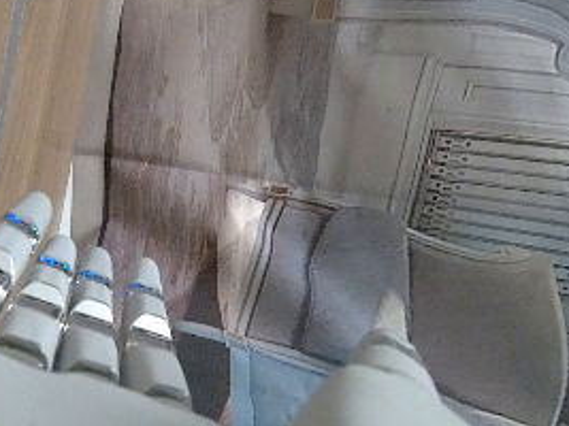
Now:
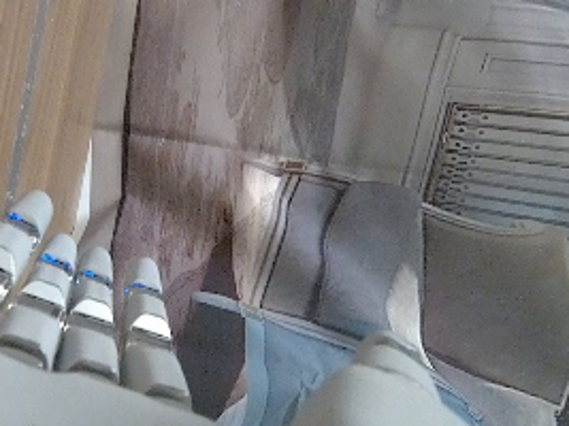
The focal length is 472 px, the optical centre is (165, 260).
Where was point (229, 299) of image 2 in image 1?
[213, 328]
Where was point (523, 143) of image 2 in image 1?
[506, 170]
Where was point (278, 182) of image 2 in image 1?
[262, 207]
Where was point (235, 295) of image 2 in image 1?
[220, 323]
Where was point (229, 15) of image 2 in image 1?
[211, 40]
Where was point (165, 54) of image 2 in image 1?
[147, 78]
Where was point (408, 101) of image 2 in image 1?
[391, 127]
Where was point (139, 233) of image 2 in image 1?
[121, 260]
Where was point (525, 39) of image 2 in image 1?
[506, 67]
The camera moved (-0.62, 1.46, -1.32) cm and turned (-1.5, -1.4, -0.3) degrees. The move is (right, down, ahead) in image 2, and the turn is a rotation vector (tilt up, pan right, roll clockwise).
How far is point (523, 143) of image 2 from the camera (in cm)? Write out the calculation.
Match in image 1: (506, 170)
Lens distortion: small, but non-square pixels can throw off triangulation
Depth ~ 47.1 cm
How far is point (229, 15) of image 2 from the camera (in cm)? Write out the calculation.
Match in image 1: (211, 40)
Lens distortion: small, but non-square pixels can throw off triangulation
Depth ~ 53.6 cm
